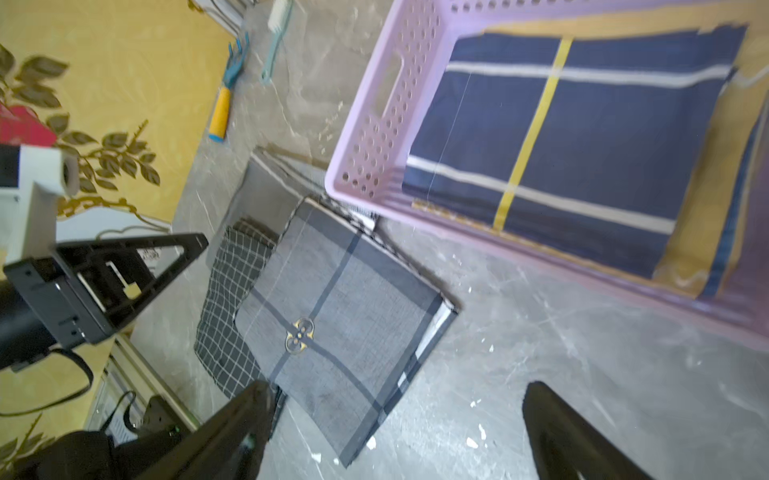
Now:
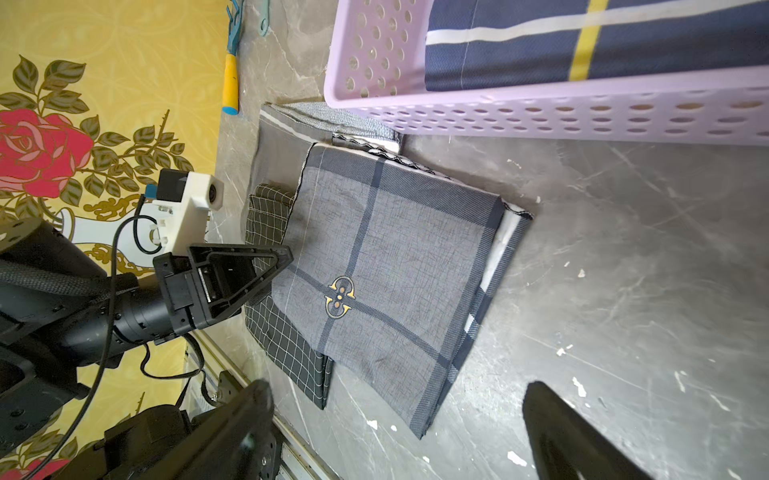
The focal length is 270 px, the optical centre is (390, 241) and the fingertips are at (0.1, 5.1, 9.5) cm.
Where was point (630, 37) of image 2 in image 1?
[529, 208]
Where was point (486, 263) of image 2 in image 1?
[422, 338]
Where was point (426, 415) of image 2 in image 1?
[355, 448]
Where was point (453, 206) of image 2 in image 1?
[406, 288]
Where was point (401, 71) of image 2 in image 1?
[384, 168]
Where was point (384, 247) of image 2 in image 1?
[347, 302]
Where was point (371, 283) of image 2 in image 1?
[330, 328]
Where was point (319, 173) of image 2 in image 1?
[304, 225]
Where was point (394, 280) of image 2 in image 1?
[350, 330]
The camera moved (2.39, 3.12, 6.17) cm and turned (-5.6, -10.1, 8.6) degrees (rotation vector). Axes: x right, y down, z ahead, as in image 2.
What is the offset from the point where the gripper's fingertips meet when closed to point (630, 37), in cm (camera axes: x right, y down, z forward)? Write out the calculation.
In image 1: (529, 208)
Lens distortion: small
With the camera's turn undone = (529, 208) rotated by (5.6, 10.1, -8.6) degrees = (590, 148)
Shift in y = 148 - 37 = 111 px
Pixels from centre = 148 - 241 = -93 px
Depth = (focal length * move down - pixels from centre * move ahead) / shift = (270 * 3.12 - (-93) * 6.17) / 111 = (842.4 - (-573.81)) / 111 = 1416.21 / 111 = 12.8 cm
Right of the camera ~ 11.4 cm
Down from the camera ~ -9.0 cm
From the fingertips = (right, down, depth) - fingertips = (11.4, -9.0, 12.8) - (0.1, 5.1, 9.5) = (11.3, -14.1, 3.3) cm
Between the fingers? no
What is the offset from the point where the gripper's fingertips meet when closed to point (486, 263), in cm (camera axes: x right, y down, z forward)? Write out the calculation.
In image 1: (422, 338)
Lens distortion: small, but non-square pixels can throw off triangulation
Depth by eye ~ 19.7 cm
Right of the camera = (x - centre x) * depth / focal length = (486 - 390) * 19.7 / 270 = 7.0 cm
Down from the camera = (y - centre y) * depth / focal length = (263 - 241) * 19.7 / 270 = 1.6 cm
From the fingertips = (right, down, depth) - fingertips = (7.0, 1.6, 19.7) - (0.1, 5.1, 9.5) = (6.9, -3.5, 10.2) cm
Between the fingers? no
